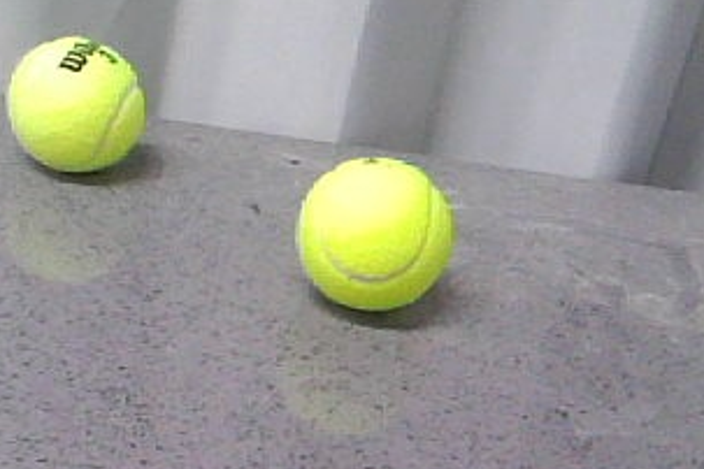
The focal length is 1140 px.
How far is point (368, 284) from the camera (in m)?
0.478
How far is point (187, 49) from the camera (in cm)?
68.2
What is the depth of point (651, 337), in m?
0.520
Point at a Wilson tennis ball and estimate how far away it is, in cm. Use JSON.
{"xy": [372, 221], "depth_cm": 47.1}
